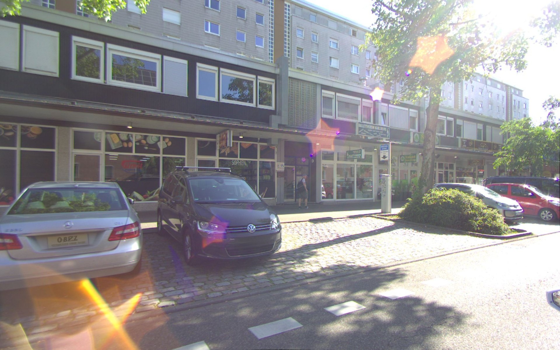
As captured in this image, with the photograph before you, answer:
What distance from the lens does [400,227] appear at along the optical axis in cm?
921

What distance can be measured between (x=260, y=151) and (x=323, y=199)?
4669mm

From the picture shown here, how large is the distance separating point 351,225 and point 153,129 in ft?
29.1

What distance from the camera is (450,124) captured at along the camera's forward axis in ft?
78.5

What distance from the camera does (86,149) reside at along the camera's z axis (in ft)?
35.9

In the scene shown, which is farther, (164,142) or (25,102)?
(164,142)

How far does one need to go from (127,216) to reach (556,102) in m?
35.8

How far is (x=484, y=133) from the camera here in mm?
26816

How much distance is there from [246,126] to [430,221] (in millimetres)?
7964

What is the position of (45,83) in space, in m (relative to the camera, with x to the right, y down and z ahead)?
(-8.50, -3.25, 10.34)

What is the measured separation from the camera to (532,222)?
1097 cm

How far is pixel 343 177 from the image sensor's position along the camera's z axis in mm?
17783

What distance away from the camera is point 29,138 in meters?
10.1

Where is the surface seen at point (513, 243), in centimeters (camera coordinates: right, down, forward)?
(591, 163, 733)

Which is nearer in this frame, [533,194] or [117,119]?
[117,119]

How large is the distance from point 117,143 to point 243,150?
18.0ft

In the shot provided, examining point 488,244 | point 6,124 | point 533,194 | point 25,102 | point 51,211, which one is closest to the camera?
point 51,211

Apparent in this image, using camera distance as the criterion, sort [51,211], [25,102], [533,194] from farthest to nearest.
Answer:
[533,194] > [25,102] > [51,211]

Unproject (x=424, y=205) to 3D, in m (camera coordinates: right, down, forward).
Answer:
(5.17, 0.99, 10.45)

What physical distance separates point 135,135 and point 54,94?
292 centimetres

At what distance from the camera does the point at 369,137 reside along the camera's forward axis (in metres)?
15.7

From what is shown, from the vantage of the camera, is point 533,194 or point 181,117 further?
point 533,194

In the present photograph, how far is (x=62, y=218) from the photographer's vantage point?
137 inches
